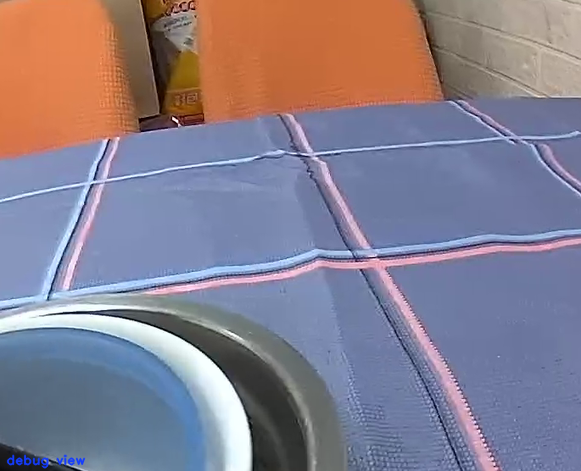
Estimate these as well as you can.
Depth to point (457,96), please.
122.8 cm.

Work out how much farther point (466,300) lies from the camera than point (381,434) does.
7.5 cm.

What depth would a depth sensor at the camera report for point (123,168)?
47.9 cm.

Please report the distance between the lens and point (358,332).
26.3 cm.

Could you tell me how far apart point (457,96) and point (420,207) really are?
93.3 cm.

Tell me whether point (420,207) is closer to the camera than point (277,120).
Yes.

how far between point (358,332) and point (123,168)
28.3 cm.

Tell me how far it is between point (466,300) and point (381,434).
9.7 cm.

